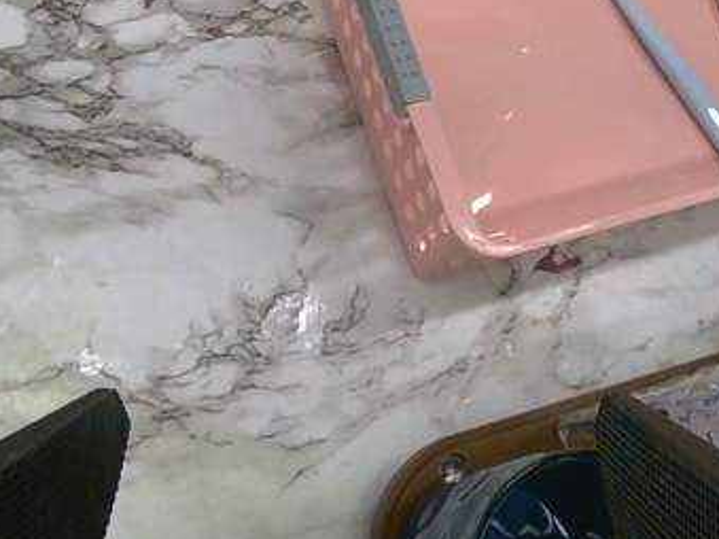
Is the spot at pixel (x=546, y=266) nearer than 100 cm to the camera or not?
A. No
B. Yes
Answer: B. Yes
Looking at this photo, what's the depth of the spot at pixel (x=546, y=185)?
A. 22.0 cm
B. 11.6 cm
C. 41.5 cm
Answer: C. 41.5 cm
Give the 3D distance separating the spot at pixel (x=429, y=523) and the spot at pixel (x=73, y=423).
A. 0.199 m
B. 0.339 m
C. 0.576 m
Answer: A. 0.199 m
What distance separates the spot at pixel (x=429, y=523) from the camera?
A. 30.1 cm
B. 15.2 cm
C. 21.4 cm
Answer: A. 30.1 cm
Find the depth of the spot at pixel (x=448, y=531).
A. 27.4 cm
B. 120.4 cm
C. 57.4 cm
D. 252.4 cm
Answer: A. 27.4 cm
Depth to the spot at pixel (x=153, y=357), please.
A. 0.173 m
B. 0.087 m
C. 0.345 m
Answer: C. 0.345 m
